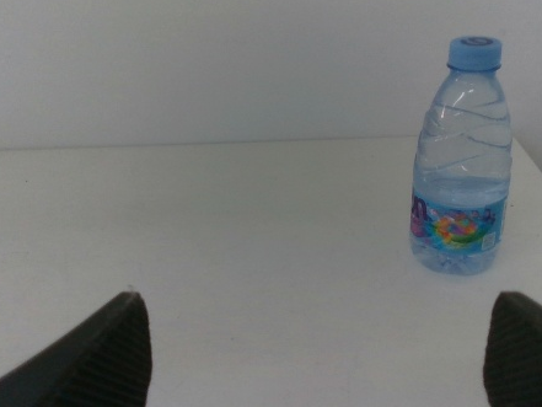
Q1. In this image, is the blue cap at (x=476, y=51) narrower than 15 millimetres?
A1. no

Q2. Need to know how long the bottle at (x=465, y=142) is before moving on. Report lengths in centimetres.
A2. 16.5 centimetres

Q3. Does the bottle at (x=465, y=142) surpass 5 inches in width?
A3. no

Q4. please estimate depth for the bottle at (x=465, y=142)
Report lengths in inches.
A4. 14.0 inches

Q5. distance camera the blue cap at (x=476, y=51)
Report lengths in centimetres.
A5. 33.1 centimetres

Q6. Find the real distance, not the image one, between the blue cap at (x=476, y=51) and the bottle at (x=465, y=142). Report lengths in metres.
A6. 0.058 metres

